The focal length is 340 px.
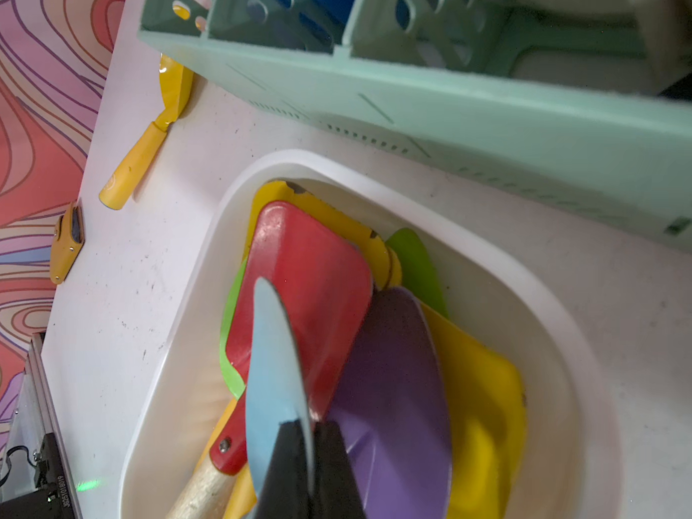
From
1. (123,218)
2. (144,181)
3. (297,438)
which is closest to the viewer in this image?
(297,438)

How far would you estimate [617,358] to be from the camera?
12.7 centimetres

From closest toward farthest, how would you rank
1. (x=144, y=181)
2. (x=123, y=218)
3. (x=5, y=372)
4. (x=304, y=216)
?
(x=304, y=216) < (x=144, y=181) < (x=123, y=218) < (x=5, y=372)

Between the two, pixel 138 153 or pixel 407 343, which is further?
pixel 138 153

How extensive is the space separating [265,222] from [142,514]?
0.196 m

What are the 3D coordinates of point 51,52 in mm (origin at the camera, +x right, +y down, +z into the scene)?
(-434, -286, 447)

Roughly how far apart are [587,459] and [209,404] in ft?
0.657

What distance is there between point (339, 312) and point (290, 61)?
80mm

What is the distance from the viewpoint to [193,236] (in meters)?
0.291

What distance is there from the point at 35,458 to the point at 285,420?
600 millimetres

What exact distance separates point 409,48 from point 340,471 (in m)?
0.117

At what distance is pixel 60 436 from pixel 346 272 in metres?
0.570

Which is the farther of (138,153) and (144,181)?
(144,181)

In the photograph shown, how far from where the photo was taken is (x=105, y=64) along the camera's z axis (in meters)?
0.498

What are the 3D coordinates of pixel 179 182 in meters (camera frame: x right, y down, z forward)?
(-0.165, -0.071, 0.314)

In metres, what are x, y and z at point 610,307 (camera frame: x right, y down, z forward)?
(0.093, 0.016, 0.129)

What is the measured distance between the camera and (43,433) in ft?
1.565

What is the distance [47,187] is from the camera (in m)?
0.507

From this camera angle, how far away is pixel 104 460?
14.21 inches

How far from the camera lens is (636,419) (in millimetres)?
124

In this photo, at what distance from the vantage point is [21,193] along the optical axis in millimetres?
486

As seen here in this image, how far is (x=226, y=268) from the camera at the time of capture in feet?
0.571

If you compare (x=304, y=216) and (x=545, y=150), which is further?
(x=304, y=216)
